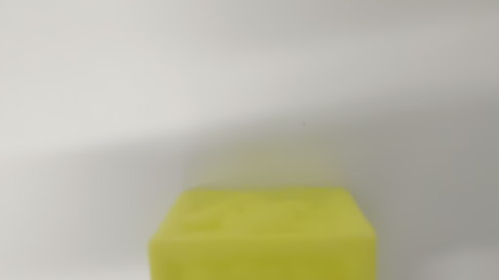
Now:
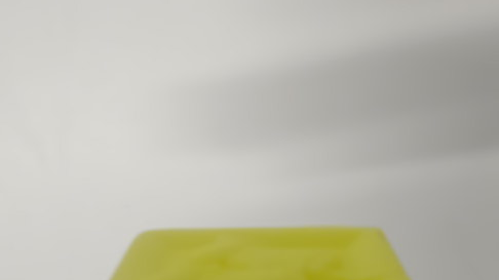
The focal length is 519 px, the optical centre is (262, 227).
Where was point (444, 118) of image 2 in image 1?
out of view
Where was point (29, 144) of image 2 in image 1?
out of view
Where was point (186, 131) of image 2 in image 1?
[98, 203]
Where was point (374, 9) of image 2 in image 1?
out of view
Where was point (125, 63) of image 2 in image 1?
out of view
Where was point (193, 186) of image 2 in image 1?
out of view
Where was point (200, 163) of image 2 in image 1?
[129, 265]
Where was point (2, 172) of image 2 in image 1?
out of view
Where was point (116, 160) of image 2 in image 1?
out of view
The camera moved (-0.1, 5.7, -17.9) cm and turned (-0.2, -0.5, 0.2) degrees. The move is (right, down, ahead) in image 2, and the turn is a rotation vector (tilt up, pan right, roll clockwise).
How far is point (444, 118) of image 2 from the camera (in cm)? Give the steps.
In image 1: out of view, so can't triangulate
Estimated depth: about 34.5 cm
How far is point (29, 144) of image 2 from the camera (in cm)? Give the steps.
In image 1: out of view, so can't triangulate
Estimated depth: about 35.7 cm
